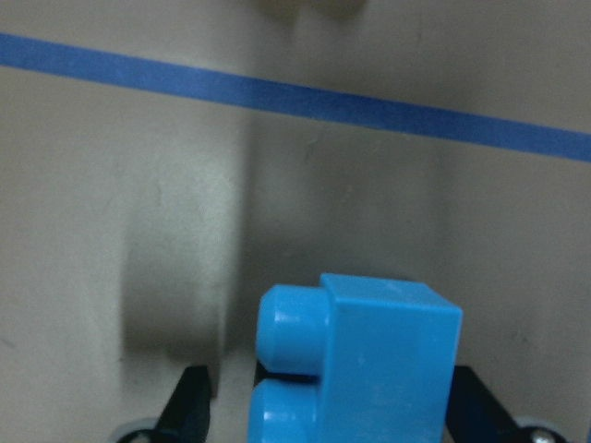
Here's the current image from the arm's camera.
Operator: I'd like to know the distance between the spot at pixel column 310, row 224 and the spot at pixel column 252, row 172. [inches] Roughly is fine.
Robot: 1 inch
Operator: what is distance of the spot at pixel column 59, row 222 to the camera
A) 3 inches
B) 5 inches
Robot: B)
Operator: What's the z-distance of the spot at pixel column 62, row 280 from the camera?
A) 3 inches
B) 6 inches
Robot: B)
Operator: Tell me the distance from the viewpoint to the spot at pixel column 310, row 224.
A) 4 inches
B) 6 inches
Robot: B)
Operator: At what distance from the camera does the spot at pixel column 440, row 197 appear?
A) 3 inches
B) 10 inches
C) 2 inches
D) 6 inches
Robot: D)
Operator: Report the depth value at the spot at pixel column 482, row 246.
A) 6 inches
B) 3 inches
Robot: A)
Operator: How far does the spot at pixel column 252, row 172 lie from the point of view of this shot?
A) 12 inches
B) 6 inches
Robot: B)
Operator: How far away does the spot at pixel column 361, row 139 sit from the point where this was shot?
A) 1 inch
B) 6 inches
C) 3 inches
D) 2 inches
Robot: B)
